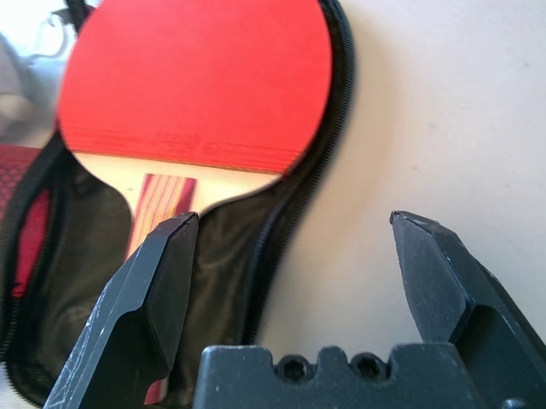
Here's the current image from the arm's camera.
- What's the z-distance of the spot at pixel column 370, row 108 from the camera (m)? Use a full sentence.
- Relative to the camera, the spot at pixel column 370, row 108 sits at a depth of 0.191 metres.
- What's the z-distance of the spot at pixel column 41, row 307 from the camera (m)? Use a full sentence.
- Relative to the camera, the spot at pixel column 41, row 307 sits at a depth of 0.167 metres.
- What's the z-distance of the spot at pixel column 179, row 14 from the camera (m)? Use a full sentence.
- Relative to the camera, the spot at pixel column 179, row 14 sits at a depth of 0.196 metres.
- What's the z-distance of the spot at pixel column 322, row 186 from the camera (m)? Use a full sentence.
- Relative to the camera, the spot at pixel column 322, row 186 sits at a depth of 0.180 metres.
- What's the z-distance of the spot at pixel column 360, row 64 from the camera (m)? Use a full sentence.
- Relative to the camera, the spot at pixel column 360, row 64 sits at a depth of 0.203 metres.
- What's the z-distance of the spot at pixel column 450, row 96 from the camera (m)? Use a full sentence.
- Relative to the camera, the spot at pixel column 450, row 96 sits at a depth of 0.185 metres.
